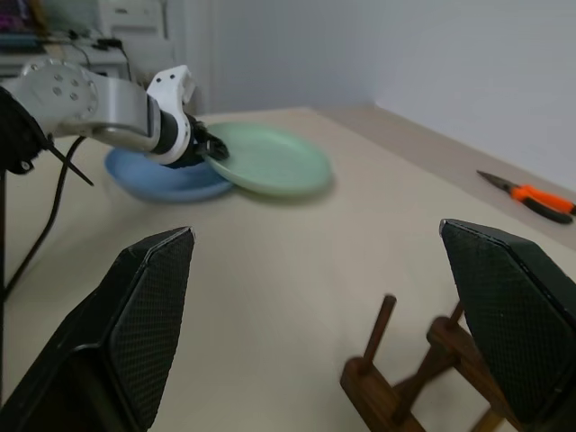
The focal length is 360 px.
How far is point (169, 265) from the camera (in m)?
0.082
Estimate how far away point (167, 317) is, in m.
0.079
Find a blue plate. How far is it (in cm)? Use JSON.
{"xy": [148, 180], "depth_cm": 45.1}
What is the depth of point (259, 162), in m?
0.528
